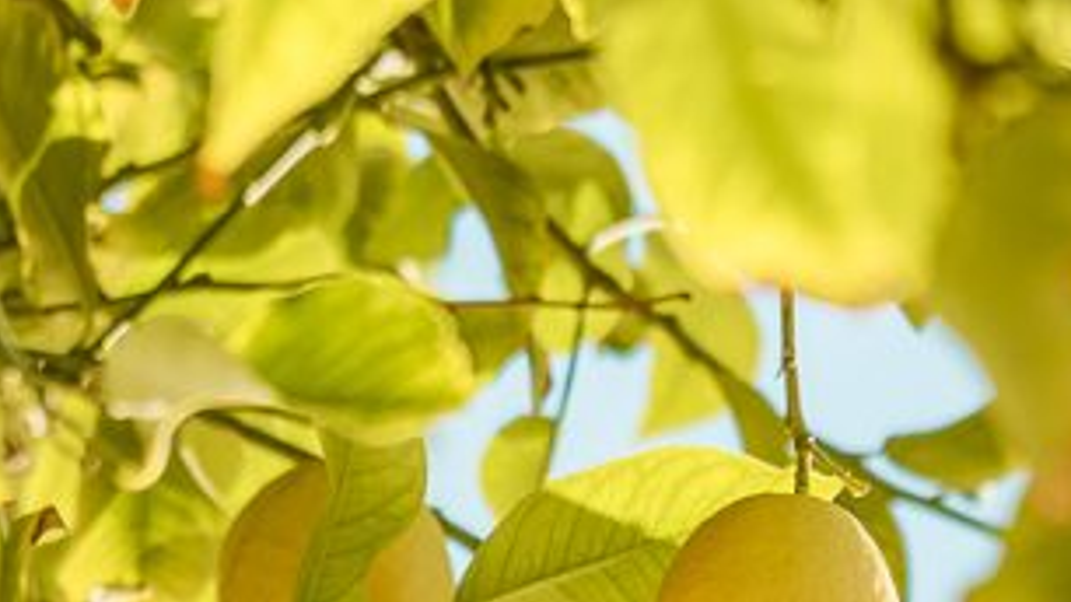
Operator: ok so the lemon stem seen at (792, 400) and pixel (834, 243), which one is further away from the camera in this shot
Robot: the lemon stem seen at (792, 400)
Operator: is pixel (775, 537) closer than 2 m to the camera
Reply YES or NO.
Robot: YES
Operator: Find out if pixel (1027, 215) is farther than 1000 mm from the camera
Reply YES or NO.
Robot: NO
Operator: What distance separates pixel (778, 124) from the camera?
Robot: 55.7 cm
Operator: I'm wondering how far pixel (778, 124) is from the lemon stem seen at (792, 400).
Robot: 33.7 cm
